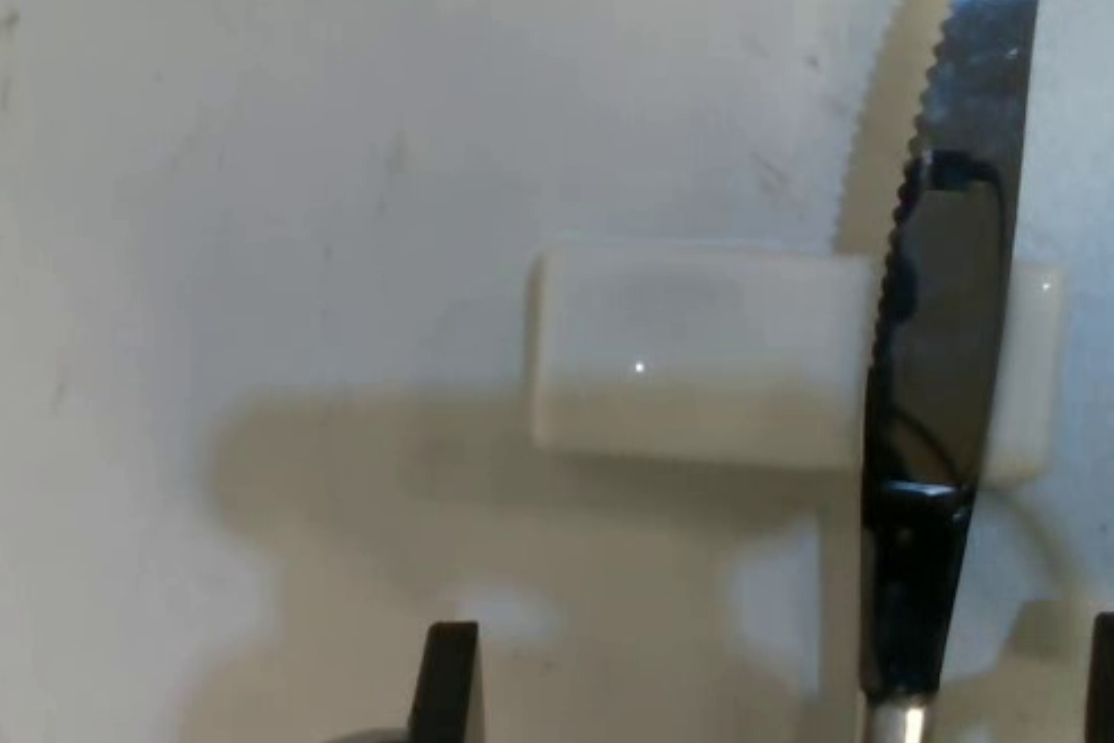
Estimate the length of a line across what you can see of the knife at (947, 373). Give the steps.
Actual span ≈ 1.7 cm
Opposite edges: (873, 363), (994, 380)
Apparent span = √((994 - 873)² + (380 - 363)²) = 122 px
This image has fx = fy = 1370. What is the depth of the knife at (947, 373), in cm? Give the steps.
Distance = focal length × actual span / apparent span = 1370 × 1.7 / 122 = 19.1 cm
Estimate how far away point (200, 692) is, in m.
0.232
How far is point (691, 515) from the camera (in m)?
0.218
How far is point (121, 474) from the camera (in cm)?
23.2
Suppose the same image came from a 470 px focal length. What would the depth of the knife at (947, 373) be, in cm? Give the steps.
Distance = focal length × actual span / apparent span = 470 × 1.7 / 122 = 6.5 cm
